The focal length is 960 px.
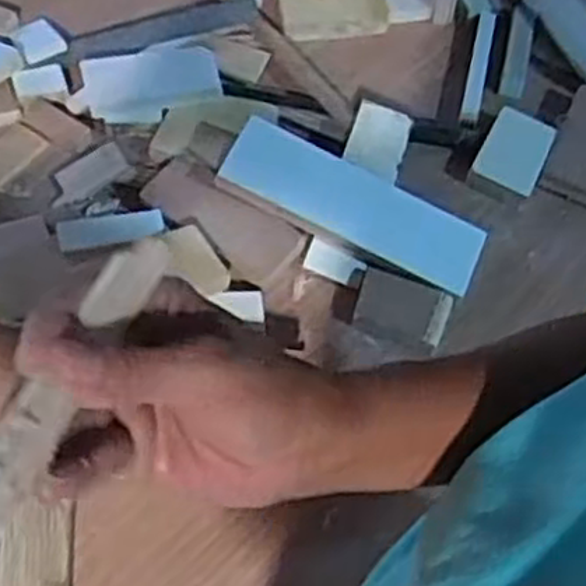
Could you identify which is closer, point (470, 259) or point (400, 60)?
point (470, 259)

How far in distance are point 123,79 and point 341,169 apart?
19.6 centimetres

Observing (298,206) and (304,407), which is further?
(298,206)

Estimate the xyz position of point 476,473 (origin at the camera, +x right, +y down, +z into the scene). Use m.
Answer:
(0.068, 0.067, 0.353)

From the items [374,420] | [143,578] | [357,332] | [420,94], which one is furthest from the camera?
[420,94]

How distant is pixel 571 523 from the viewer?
11.77 inches

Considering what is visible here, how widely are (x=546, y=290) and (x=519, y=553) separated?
452 mm

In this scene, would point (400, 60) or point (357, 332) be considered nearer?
point (357, 332)

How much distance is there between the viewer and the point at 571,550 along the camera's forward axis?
0.961 feet

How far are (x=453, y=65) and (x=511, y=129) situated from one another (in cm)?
8.8

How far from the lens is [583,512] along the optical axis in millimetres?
298

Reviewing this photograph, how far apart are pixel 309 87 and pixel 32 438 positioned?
577 mm

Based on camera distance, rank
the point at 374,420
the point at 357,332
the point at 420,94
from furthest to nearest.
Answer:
the point at 420,94, the point at 357,332, the point at 374,420

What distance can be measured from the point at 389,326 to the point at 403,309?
0.053ft

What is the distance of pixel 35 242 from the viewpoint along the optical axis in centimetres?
68.1

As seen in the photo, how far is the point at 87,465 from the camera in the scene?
0.958 feet

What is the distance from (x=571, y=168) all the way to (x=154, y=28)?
36.0 cm

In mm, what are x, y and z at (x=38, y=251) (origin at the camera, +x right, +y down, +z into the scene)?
(-176, -29, 674)

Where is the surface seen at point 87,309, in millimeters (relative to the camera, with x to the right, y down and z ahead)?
(-62, 5, 293)

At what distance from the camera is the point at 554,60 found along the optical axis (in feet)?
2.726

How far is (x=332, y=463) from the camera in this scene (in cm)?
34.4

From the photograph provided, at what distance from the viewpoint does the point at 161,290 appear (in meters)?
0.323

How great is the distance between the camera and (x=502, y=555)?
0.316 metres
